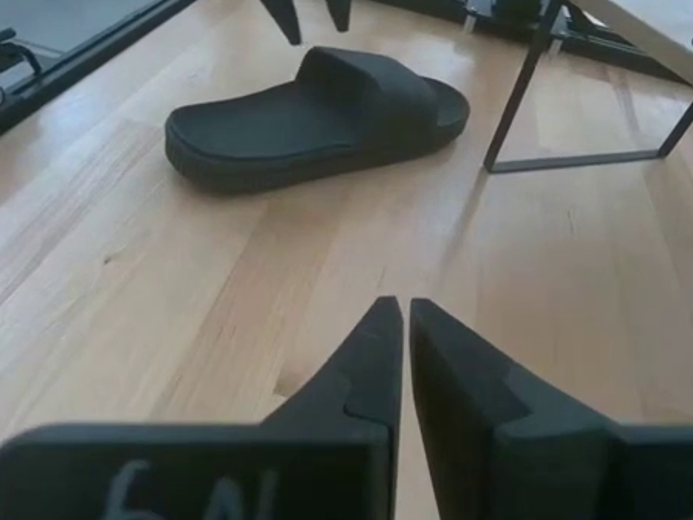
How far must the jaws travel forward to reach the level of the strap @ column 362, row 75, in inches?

10.4 in

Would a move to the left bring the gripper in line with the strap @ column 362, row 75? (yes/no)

yes

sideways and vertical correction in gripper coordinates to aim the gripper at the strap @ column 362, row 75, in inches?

0.4 in to the left, 1.7 in up

